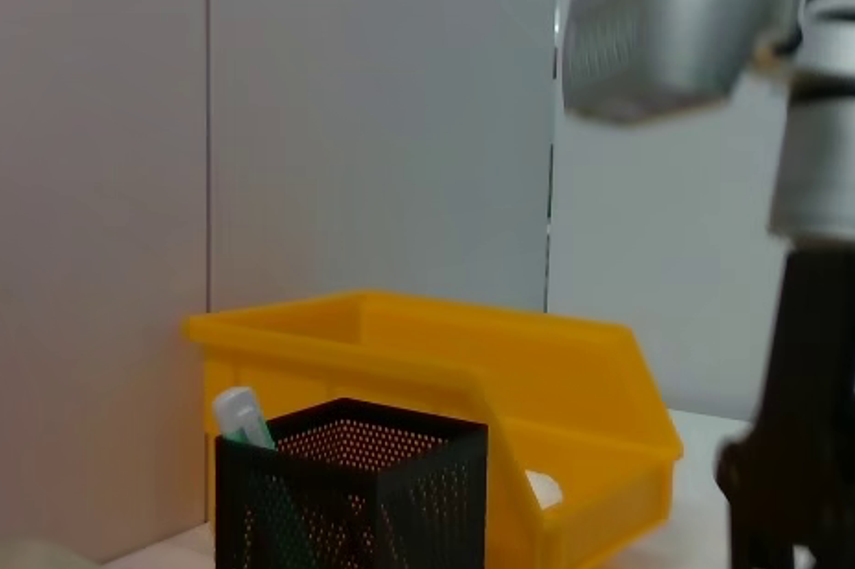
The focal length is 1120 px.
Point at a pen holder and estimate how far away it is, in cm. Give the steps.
Position in the image: (352, 525)
Endpoints: (216, 547), (483, 547)
Size in pixels = 483 − 216 = 267 px
Actual size ≈ 9.7 cm
Distance from the camera = focal length × actual size ÷ size in pixels = 1120 × 9.7 ÷ 267 = 40.7 cm
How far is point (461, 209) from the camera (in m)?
0.826
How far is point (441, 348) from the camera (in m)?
0.640
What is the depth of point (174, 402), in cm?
58.8
